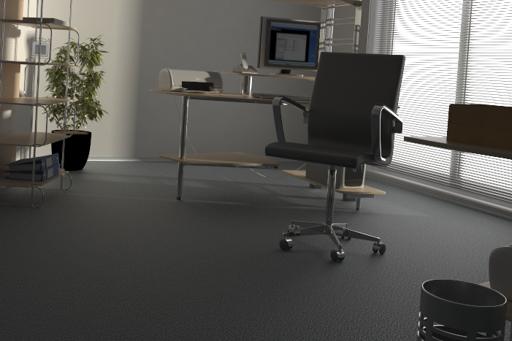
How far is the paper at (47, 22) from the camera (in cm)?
430.9
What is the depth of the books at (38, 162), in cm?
423.9
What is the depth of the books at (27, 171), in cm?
424.0
